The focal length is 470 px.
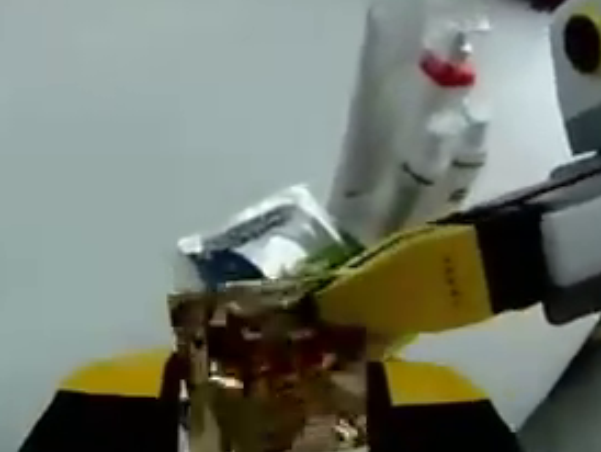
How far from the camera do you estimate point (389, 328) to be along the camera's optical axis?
0.413ft

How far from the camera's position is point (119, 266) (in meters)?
0.320

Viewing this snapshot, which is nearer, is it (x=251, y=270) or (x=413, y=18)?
(x=413, y=18)

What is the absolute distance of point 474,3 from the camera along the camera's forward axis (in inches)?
30.51

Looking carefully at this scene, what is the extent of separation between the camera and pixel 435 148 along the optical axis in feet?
0.935

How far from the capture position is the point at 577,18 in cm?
13.9

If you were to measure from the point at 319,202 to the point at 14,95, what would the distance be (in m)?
0.355

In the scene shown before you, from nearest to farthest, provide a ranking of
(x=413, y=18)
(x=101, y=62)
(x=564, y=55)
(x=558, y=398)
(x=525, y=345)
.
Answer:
(x=564, y=55)
(x=413, y=18)
(x=558, y=398)
(x=525, y=345)
(x=101, y=62)

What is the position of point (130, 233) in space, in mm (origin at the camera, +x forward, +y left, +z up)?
(341, 130, -8)

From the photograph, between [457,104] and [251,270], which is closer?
[457,104]

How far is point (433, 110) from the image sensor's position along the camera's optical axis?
31.5 centimetres

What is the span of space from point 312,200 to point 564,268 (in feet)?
0.926

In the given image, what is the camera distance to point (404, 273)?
4.79 inches

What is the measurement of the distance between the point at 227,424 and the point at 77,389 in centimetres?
5.0

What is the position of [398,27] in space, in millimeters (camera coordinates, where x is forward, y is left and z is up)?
(257, -60, 117)

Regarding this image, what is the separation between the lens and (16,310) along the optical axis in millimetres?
281

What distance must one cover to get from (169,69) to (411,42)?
31.8 centimetres

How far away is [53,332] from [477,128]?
1.035 ft

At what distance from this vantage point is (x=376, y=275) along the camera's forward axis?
0.408ft

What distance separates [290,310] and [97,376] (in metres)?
0.057

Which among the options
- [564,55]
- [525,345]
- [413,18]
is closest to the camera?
[564,55]

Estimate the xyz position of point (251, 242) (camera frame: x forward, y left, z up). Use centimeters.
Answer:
(34.8, 3.7, -1.3)

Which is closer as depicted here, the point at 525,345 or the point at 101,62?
the point at 525,345
